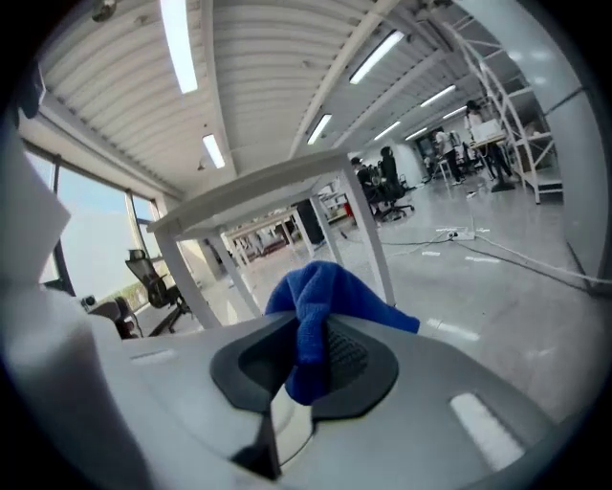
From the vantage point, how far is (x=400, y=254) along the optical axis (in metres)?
1.054

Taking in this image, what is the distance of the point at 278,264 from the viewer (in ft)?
7.405

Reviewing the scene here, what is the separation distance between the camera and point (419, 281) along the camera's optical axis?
67.4 centimetres

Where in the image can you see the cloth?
[320, 292]

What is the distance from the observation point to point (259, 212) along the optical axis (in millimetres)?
920

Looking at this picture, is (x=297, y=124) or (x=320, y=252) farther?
(x=297, y=124)

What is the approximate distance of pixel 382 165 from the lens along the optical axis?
199.5 cm

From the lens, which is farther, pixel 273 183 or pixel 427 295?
pixel 427 295

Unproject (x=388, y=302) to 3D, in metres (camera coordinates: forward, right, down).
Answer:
(0.588, 0.365, 0.289)

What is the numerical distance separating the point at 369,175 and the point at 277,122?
236.9 centimetres

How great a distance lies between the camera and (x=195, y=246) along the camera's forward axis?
2.759m

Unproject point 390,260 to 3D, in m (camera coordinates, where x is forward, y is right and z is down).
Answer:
(1.025, 0.626, 0.159)

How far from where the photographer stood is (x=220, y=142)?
2266 millimetres

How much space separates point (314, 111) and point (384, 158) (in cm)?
191.0

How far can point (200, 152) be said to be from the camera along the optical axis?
240.8cm

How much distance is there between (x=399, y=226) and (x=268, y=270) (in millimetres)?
1957

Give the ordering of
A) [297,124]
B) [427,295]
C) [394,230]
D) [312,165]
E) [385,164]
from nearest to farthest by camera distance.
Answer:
[312,165] < [427,295] < [394,230] < [385,164] < [297,124]

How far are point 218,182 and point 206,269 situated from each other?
2.633 metres
